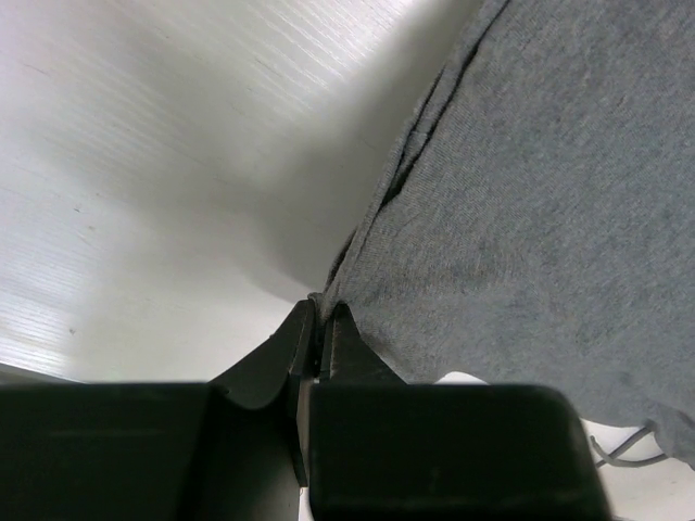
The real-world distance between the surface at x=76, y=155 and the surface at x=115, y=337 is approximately 11.1 cm.
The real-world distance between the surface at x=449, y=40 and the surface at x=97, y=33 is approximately 11.4 cm.
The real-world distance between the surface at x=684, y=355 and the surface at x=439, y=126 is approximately 24.1 cm.
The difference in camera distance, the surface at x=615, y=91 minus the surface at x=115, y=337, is -7.5 cm.
